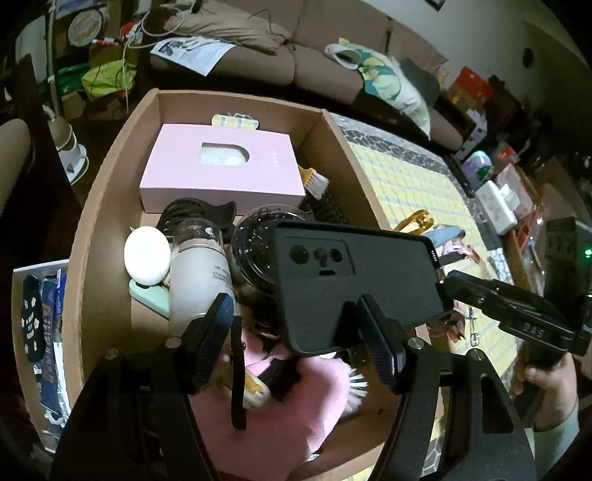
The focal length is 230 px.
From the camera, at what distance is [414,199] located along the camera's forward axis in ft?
1.332

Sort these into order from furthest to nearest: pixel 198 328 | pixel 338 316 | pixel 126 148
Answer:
1. pixel 126 148
2. pixel 338 316
3. pixel 198 328

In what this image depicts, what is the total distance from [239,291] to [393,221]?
27.7 centimetres

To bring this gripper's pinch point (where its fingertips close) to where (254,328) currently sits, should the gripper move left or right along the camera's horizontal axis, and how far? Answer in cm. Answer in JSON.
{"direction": "left", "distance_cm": 3.1}

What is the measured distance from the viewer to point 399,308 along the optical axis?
134 mm

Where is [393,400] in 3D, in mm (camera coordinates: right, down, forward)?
(83, 135, 142)

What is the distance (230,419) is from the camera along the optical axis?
0.095 m

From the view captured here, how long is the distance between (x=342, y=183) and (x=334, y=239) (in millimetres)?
110

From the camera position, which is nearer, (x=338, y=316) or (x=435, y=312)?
(x=338, y=316)

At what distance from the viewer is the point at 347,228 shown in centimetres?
14.6

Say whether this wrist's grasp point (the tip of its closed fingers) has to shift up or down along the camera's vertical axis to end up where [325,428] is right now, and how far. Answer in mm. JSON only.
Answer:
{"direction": "down", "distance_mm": 94}

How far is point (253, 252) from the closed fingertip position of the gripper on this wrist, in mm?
51

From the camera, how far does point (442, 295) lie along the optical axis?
0.526 feet

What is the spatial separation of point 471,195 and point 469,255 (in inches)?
14.12

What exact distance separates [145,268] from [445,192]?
627mm

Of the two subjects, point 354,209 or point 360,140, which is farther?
point 360,140

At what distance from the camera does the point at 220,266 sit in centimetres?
15.2

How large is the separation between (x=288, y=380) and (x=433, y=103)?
6.103ft

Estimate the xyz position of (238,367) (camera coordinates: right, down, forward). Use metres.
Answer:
(-0.033, 0.075, 0.116)

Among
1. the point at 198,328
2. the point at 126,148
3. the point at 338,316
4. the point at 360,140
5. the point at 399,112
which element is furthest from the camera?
the point at 399,112

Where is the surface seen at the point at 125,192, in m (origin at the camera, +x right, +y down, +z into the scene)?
(-0.142, -0.039, 0.152)

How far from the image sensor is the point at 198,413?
95mm

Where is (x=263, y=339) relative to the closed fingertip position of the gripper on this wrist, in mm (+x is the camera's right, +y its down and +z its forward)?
(-24, 44, 34)

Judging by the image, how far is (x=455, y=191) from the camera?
529mm

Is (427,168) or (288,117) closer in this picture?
(288,117)

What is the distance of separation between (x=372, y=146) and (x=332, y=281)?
0.439m

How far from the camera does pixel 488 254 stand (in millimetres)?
439
